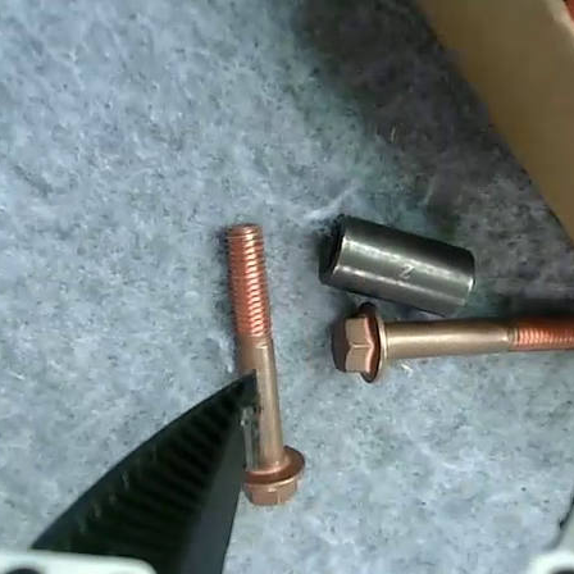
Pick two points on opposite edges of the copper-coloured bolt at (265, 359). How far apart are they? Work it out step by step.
Actual span ≈ 7.7 cm
Edges: (256, 226), (276, 503)
Span in the image = √((276 − 256)² + (503 − 226)²) = 278 px
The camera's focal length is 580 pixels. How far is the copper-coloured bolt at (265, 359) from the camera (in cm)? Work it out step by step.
Depth = focal length × actual span ÷ span in the image = 580 × 7.7 ÷ 278 = 16.1 cm
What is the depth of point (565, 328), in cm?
15.9
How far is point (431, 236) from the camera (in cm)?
15.2
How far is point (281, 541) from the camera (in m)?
0.179
